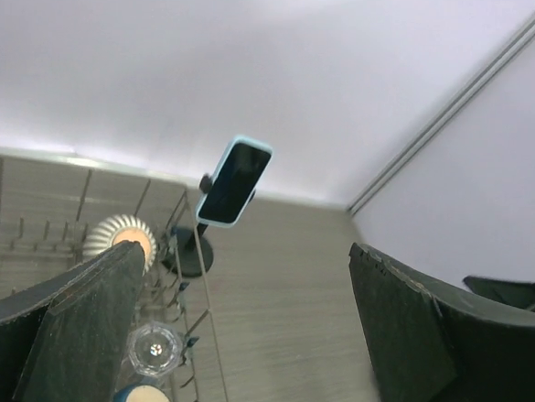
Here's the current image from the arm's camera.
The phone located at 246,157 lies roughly 39.3 centimetres from the fingertips.
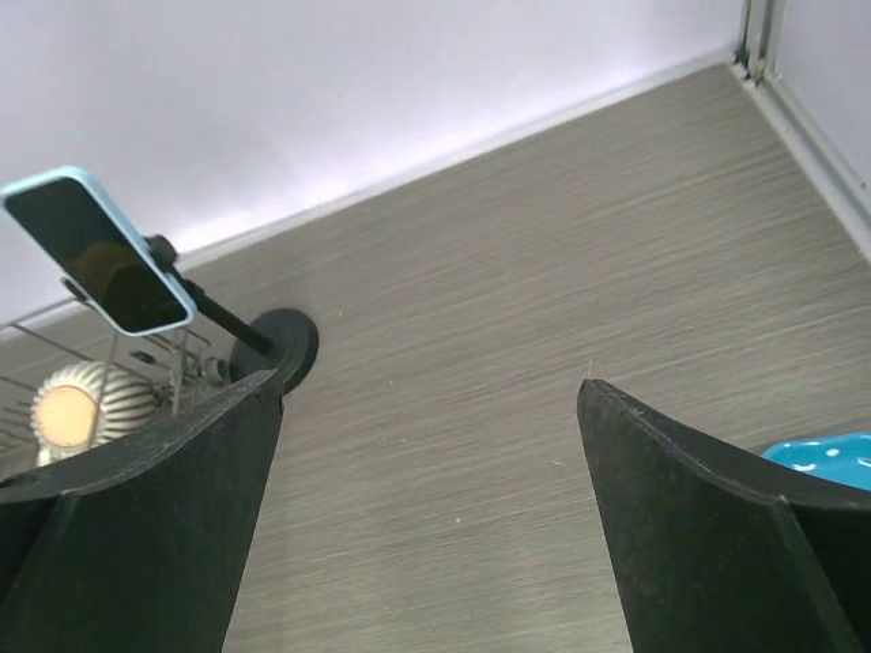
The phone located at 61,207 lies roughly 36.8 centimetres from the fingertips.
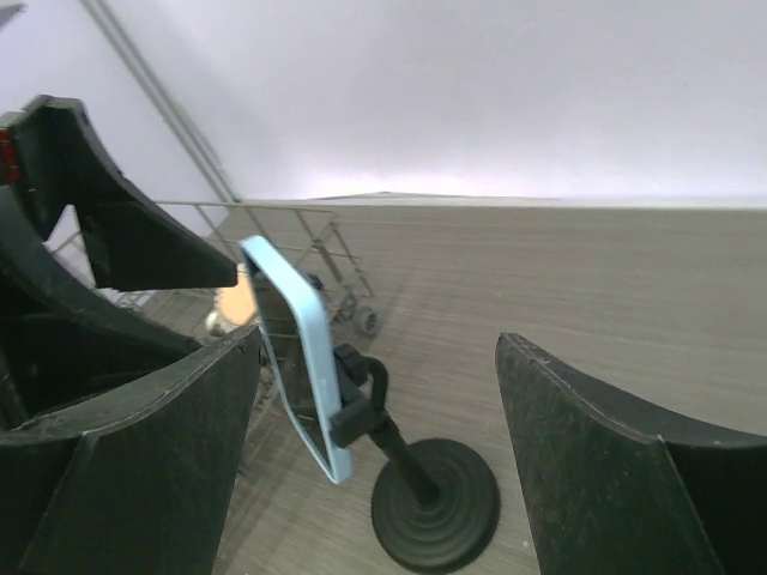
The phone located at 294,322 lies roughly 7.3 centimetres from the fingertips.
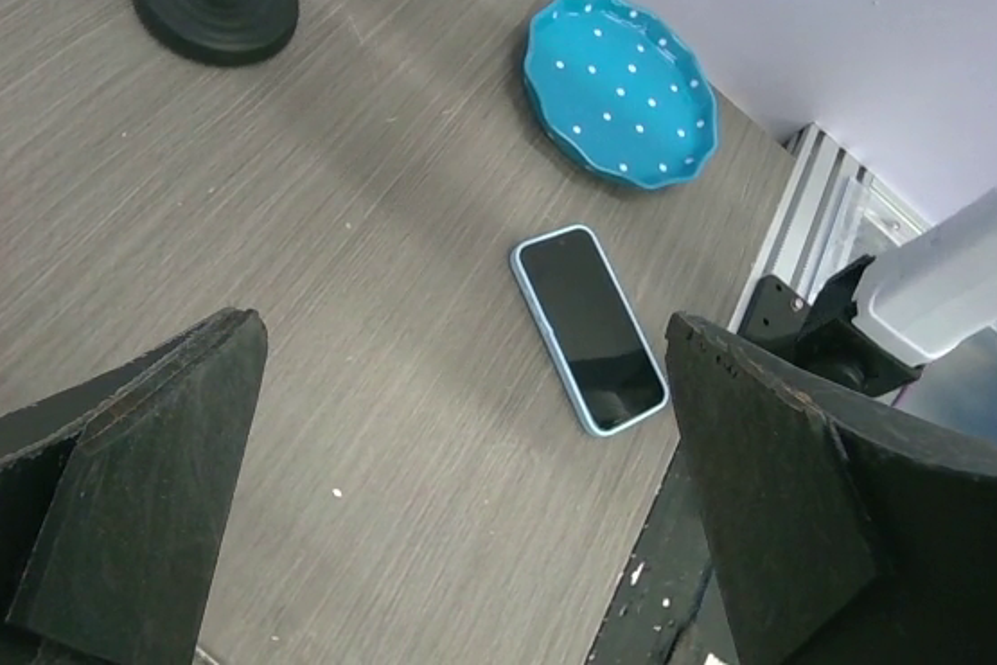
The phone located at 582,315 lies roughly 38.3 centimetres from the fingertips.
